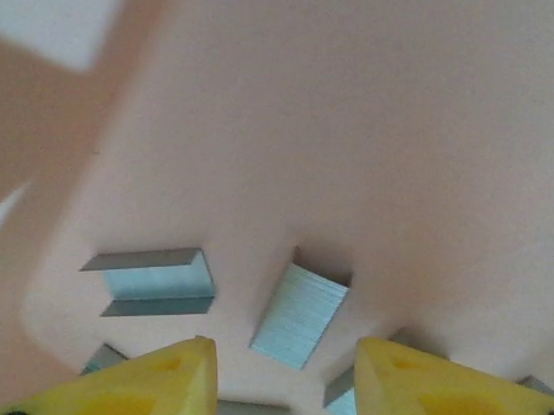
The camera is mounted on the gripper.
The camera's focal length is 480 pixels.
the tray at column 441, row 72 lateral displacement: Right: 2.3 centimetres.
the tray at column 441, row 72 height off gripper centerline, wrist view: Up: 5.5 centimetres.
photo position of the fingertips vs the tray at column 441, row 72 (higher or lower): Lower.
